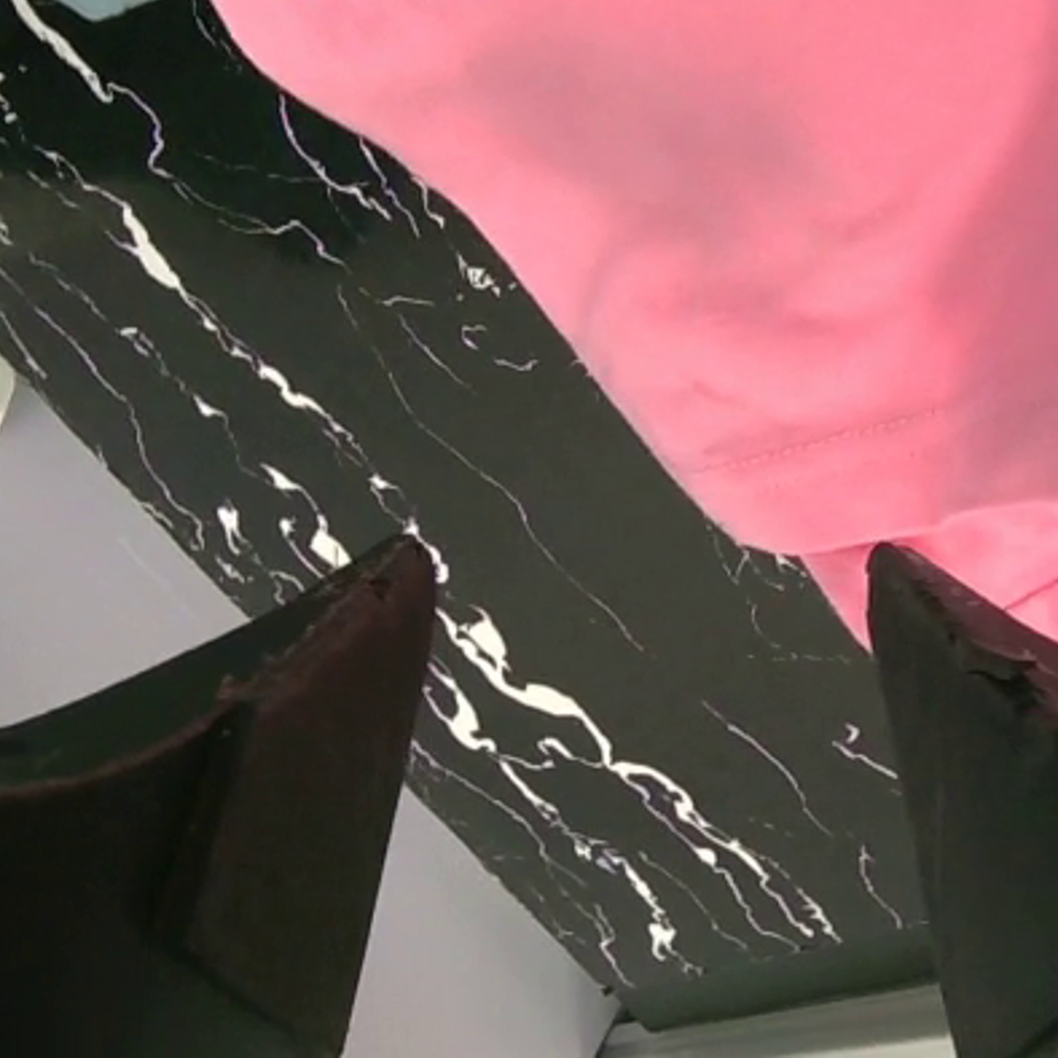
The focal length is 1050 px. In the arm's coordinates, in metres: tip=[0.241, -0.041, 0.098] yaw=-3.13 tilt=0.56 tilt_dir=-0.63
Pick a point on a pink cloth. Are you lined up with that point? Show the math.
Pink cloth: pixel (997, 157)
Where the gripper would land: (802, 377)
Gap right in the picture: about 0.028 m
Gap up in the picture: about 0.045 m
Picture right, in the arm's axes = (cos(yaw), sin(yaw)) = (cos(-3.13), sin(-3.13)) = (-1.000, -0.012)
Picture up, in the arm's axes = (-sin(yaw), cos(yaw)) = (0.012, -1.000)
Move = gap right * picture right + gap up * picture up = 0.028 * (-1.000, -0.012) + 0.045 * (0.012, -1.000) = (-0.027, -0.045) m
Target = tip + move = (0.241, -0.041) + (-0.027, -0.045) = (0.214, -0.086) m
Distance to move = sqrt((-0.027)^2 + (-0.045)^2) = 0.052 m
Lined up (within 0.02 m)? 0.052 >= 0.02, so no
